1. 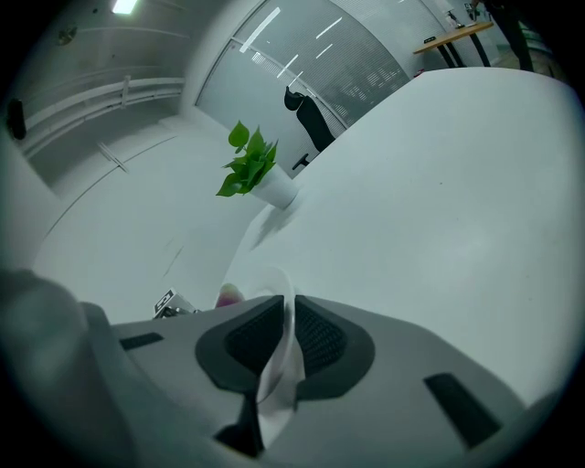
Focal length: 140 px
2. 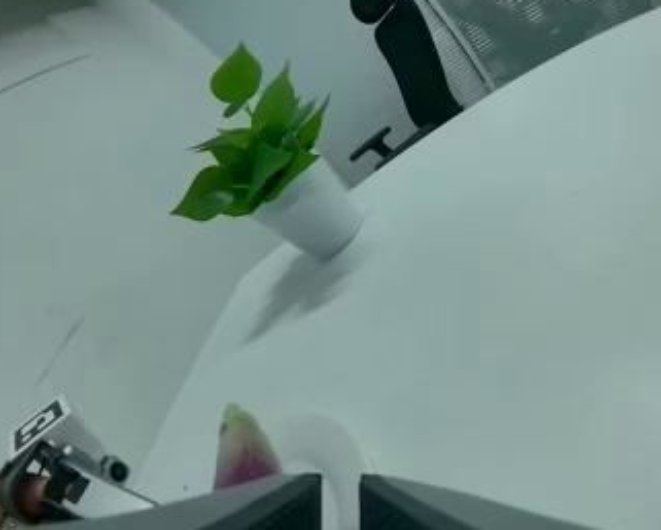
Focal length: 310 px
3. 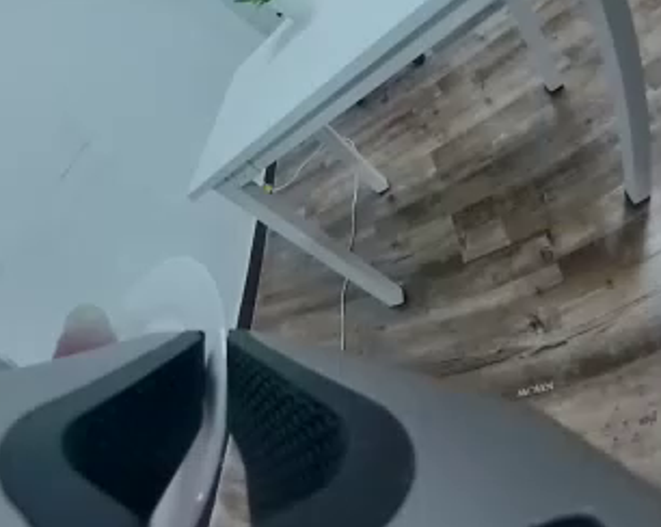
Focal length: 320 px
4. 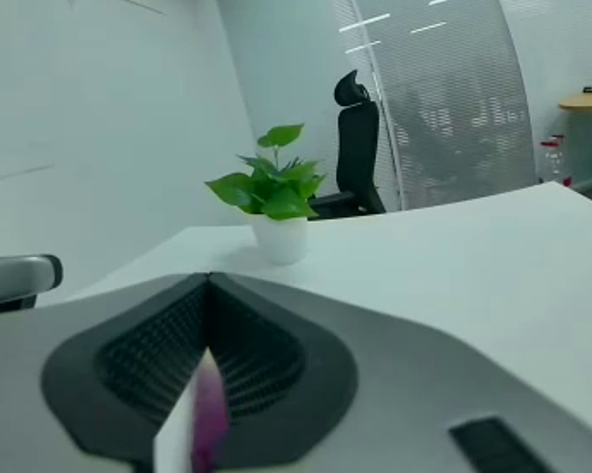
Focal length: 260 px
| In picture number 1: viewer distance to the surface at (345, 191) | 0.187 m |
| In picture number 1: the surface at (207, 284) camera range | 0.965 m |
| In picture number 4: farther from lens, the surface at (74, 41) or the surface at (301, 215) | The surface at (74, 41) |
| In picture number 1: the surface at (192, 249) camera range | 1.003 m |
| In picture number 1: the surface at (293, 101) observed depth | 0.949 m |
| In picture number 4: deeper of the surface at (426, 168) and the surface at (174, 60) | The surface at (426, 168) |
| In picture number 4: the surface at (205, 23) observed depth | 1.741 m |
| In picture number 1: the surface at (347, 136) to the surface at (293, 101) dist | 1.098 m |
